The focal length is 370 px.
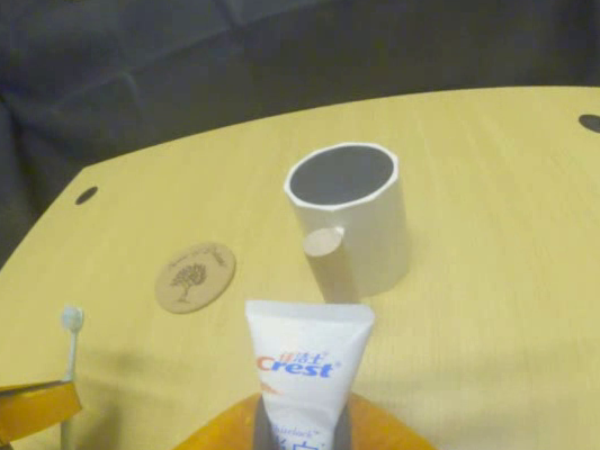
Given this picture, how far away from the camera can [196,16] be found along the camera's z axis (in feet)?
1.787

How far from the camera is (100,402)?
0.242 m

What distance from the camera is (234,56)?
1.923 ft

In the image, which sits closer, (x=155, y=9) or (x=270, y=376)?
(x=270, y=376)

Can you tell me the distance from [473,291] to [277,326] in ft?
0.589

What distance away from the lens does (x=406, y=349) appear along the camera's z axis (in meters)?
0.218

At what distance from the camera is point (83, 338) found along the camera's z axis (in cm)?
30.8

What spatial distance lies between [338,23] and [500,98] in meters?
0.289

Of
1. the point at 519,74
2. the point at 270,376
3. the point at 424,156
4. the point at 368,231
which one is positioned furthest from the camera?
the point at 519,74

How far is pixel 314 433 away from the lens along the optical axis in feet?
0.364

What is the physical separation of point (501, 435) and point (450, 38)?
1.932 ft

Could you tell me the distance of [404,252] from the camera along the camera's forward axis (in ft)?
0.826

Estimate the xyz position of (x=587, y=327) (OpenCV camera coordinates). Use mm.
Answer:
(196, 75, 178)

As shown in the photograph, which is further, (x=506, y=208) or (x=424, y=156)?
(x=424, y=156)

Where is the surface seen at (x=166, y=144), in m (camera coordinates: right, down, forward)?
(-0.264, -0.184, 0.665)

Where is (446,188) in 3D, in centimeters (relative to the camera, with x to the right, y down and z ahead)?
(14.3, -4.2, 33.2)

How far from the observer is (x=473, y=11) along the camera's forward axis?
1.395 ft

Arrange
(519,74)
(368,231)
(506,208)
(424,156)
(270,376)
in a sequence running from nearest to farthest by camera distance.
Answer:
(270,376) → (368,231) → (506,208) → (424,156) → (519,74)

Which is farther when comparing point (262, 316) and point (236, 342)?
point (236, 342)

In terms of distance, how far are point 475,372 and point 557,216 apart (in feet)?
0.584

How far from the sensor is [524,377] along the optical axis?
6.79 inches

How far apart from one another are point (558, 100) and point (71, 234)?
2.587ft

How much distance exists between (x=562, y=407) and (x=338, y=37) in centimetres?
61.2
